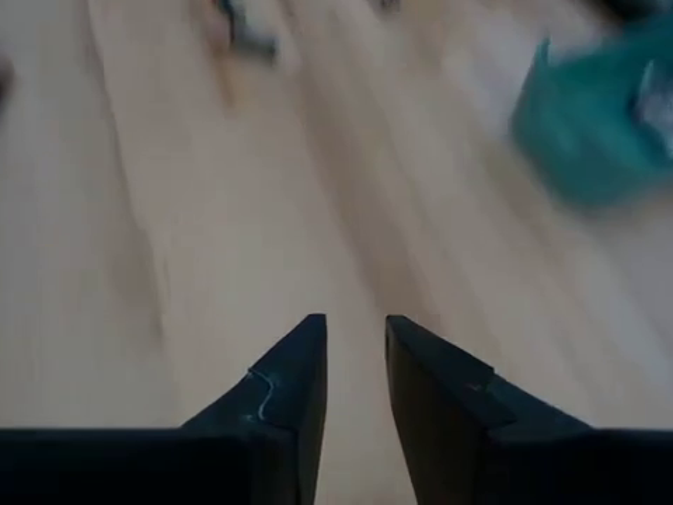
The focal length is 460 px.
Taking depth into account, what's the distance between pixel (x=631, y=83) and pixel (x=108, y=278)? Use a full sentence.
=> The 3D distance between pixel (x=631, y=83) and pixel (x=108, y=278) comes to 36.6 centimeters.
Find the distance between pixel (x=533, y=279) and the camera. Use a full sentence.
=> Pixel (x=533, y=279) is at a depth of 26.5 centimeters.
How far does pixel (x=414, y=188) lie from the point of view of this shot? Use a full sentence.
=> Seen from the camera, pixel (x=414, y=188) lies at a depth of 28.5 centimeters.
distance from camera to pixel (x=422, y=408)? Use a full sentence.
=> From the look of it, pixel (x=422, y=408) is 8.2 centimeters from the camera.
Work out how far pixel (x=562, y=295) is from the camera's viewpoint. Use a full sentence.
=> From the lens, pixel (x=562, y=295) is about 26.3 centimeters away.
